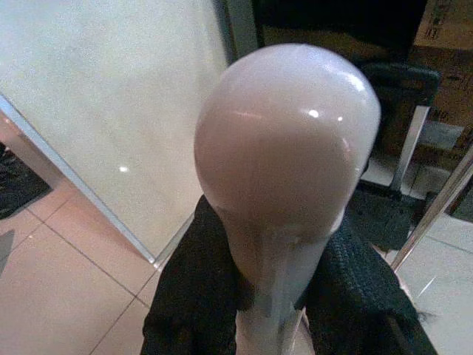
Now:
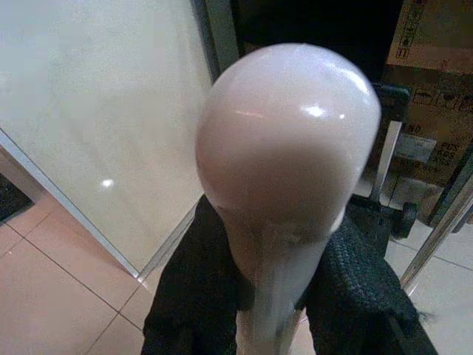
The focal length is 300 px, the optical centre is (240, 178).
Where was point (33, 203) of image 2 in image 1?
[52, 189]
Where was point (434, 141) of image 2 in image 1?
[461, 128]
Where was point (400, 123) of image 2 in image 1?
[427, 108]
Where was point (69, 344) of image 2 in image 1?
[88, 325]
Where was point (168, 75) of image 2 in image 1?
[184, 58]
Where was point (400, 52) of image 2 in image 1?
[429, 33]
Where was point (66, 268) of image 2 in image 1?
[83, 252]
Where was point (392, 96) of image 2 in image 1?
[419, 79]
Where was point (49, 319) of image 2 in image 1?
[68, 301]
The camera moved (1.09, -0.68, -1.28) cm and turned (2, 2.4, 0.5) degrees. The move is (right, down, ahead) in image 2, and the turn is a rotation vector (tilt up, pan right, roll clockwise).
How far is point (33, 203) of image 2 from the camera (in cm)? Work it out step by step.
Match in image 1: (52, 189)
Lens distortion: small
Corrected for the turn = (52, 189) rotated by (-2, -2.4, -0.5) degrees = (34, 202)
Disparity in x = 34 - 33 = 1 px, too small to triangulate
Depth ~ 113.8 cm
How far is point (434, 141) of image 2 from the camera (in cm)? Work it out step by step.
Match in image 1: (461, 128)
Lens distortion: small
Corrected for the turn = (461, 128) rotated by (-2, -2.4, -0.5) degrees = (441, 138)
Disparity in x = 441 - 434 = 7 px, too small to triangulate
Depth ~ 84.2 cm
